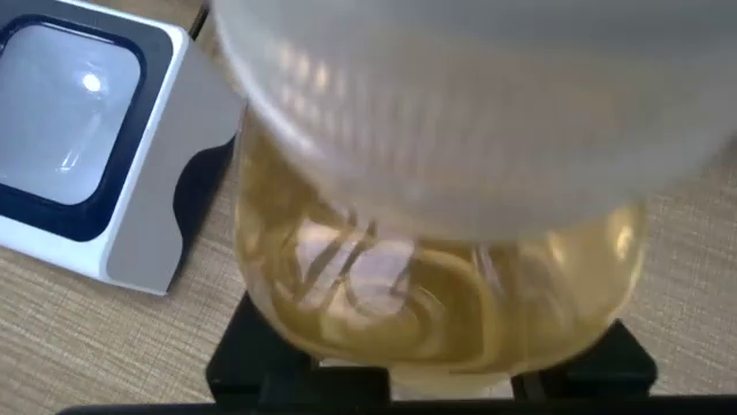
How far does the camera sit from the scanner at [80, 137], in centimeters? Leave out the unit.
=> 13.7
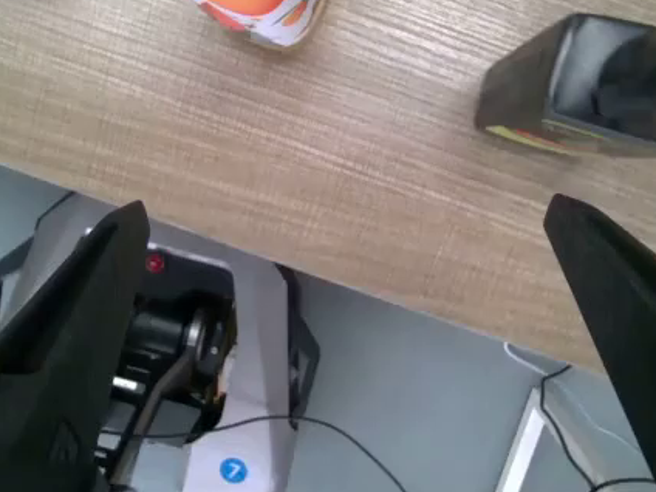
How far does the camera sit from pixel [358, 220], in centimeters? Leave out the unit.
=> 27.9
